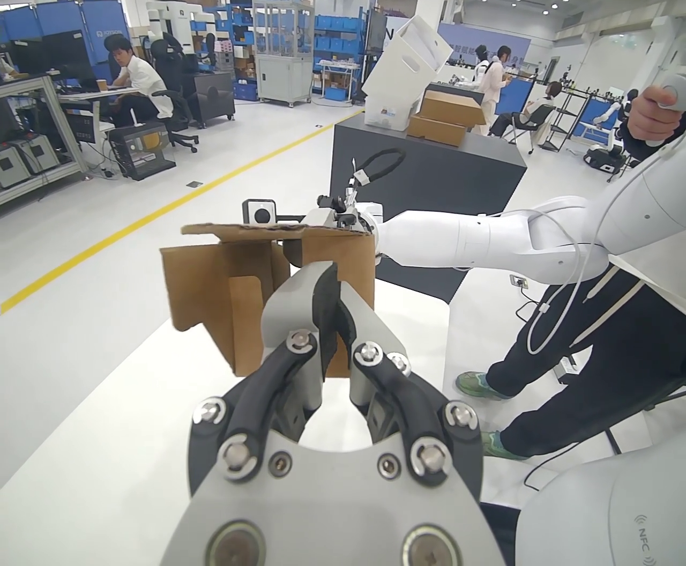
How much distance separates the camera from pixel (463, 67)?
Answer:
5.03 m
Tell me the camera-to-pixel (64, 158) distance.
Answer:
2.22 m
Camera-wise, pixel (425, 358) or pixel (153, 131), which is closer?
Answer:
pixel (425, 358)
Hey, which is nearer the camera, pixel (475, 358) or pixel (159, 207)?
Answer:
pixel (475, 358)
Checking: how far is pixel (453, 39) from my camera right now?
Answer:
5.36 m
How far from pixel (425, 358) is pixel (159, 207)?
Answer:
2.43 m
